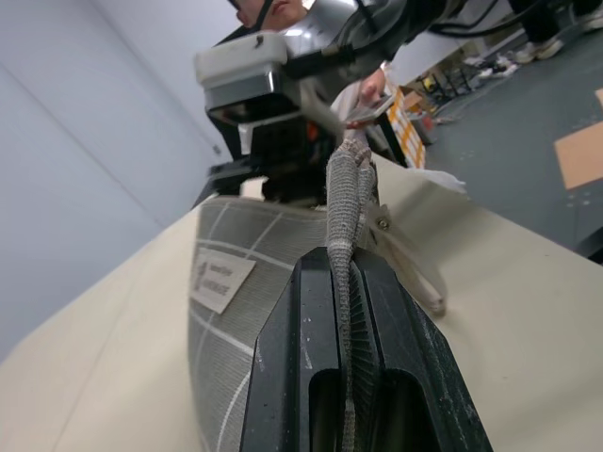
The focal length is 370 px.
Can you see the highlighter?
No

